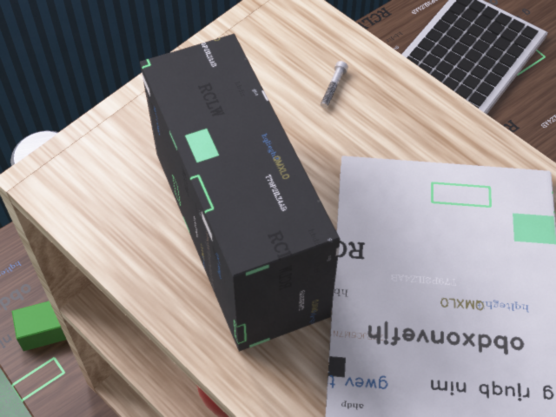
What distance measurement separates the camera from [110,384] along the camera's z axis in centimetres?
92.0

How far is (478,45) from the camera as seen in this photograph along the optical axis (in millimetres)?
1156

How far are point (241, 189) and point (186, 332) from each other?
0.11m

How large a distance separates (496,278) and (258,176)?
0.17 metres

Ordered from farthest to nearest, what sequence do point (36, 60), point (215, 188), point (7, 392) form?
point (7, 392) > point (36, 60) > point (215, 188)

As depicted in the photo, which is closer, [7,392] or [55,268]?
[55,268]

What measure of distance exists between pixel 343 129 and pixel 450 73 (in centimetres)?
53.1

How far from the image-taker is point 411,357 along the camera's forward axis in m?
0.54

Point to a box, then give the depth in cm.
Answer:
(241, 191), 50.1 cm

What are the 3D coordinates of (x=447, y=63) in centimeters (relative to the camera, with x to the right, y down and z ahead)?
(20.9, -17.8, 114.0)

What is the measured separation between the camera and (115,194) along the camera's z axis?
0.61m

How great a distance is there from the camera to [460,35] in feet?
3.82

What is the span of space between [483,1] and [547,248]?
2.268 feet

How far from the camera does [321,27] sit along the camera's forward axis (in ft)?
2.28

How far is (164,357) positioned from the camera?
2.442 ft

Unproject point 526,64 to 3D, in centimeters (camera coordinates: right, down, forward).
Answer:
(31.2, -18.1, 116.2)

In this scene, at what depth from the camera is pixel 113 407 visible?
90.7 cm

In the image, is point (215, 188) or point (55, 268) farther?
point (55, 268)
